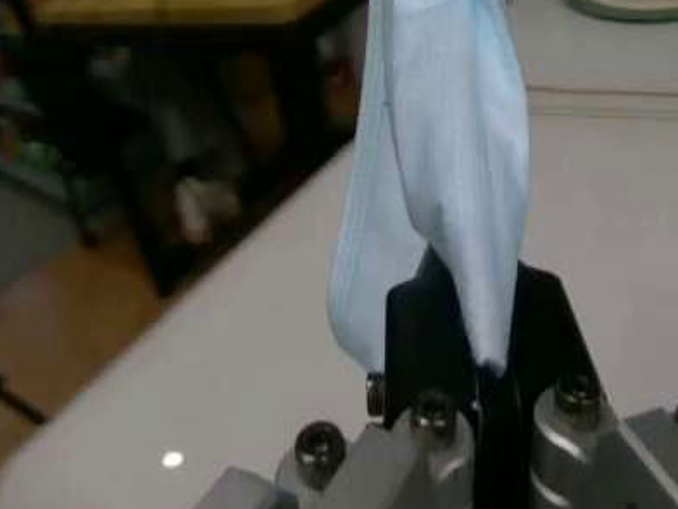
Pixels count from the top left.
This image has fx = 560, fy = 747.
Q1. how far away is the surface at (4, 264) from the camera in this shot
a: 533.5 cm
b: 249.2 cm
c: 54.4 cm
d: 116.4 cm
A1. b: 249.2 cm

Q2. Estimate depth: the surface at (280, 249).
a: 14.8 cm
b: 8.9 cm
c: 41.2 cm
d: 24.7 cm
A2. c: 41.2 cm

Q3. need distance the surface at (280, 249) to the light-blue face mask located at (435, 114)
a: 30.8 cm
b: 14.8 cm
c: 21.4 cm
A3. a: 30.8 cm

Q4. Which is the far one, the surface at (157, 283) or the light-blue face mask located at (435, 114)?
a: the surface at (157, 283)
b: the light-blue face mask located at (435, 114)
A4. a: the surface at (157, 283)

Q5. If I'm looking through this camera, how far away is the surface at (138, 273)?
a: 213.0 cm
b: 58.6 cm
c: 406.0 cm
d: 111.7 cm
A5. a: 213.0 cm

